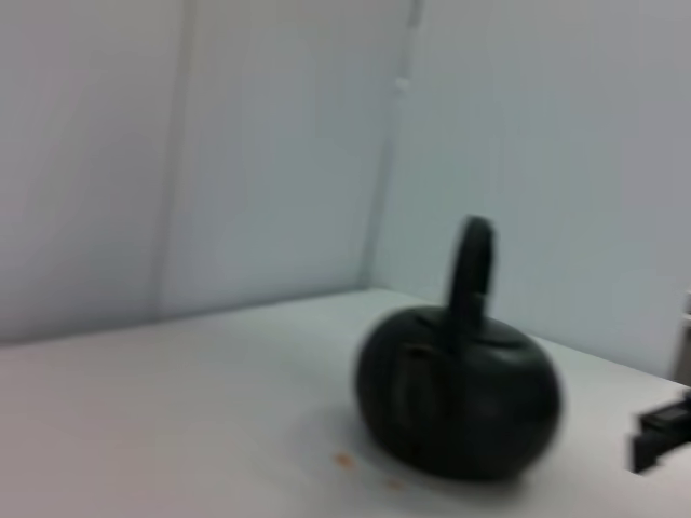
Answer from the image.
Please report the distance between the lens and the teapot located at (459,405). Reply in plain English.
I'd say 371 millimetres.
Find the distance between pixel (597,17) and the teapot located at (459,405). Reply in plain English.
About 567 millimetres, straight-line.
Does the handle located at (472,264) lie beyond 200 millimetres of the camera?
yes
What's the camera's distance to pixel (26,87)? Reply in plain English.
439 millimetres, roughly.
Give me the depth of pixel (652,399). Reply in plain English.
Its depth is about 656 millimetres.
